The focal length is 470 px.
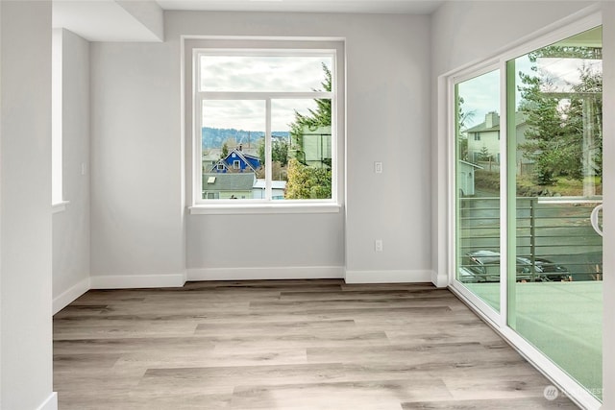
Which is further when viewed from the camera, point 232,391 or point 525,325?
point 525,325

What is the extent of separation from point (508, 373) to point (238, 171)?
314cm

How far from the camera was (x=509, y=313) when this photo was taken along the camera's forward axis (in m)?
3.16

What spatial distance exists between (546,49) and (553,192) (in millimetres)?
822

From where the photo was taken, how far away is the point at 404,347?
9.91ft

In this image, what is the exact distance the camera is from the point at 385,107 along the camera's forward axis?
179 inches

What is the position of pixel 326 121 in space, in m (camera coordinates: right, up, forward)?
(0.19, 0.86, 4.84)

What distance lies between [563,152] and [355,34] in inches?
101

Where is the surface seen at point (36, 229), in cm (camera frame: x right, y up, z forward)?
(-115, -11, 200)

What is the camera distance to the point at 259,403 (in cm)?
232

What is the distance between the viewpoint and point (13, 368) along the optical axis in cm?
185

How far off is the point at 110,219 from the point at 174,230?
0.60 m

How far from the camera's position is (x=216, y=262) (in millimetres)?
4738

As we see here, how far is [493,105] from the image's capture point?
3457 millimetres

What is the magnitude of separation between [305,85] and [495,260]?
8.30 feet

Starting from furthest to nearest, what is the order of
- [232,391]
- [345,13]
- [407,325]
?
1. [345,13]
2. [407,325]
3. [232,391]

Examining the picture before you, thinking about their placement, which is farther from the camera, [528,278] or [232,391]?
[528,278]

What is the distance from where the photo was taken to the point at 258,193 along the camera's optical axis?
4.86 metres

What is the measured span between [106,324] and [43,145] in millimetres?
1877

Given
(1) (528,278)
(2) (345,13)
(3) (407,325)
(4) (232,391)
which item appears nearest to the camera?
(4) (232,391)

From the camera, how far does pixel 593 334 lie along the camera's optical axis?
7.54 feet

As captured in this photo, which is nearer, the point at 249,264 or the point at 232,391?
the point at 232,391

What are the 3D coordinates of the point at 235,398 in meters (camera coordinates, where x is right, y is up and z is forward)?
(-0.36, -0.98, 2.37)
